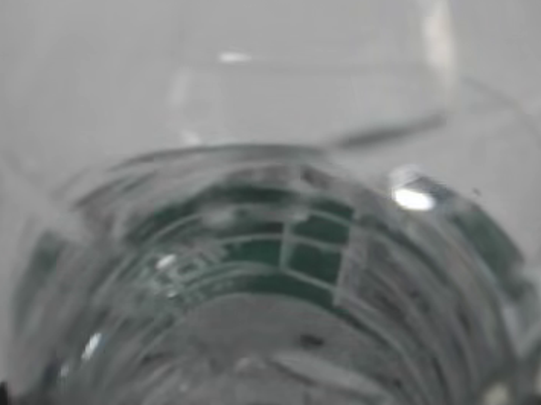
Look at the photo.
Relative to the camera, the surface at x=538, y=287 sits at a depth of 212 mm.
The camera's distance to the surface at x=40, y=52 is greater than its distance to the surface at x=470, y=210 by 66 mm.
The distance from the surface at x=145, y=66 to the surface at x=240, y=90 is 41 mm.
From the viewpoint of this photo, the surface at x=159, y=26 is 316 mm away.
The camera is separated from the surface at x=240, y=90 by 283 mm.
The distance from the camera to the surface at x=145, y=66 is 294 mm.
Along the camera's viewing axis, the surface at x=496, y=26 is 320 mm out.
The actual distance between the surface at x=40, y=52 and the surface at x=159, y=26 is close to 51 mm.
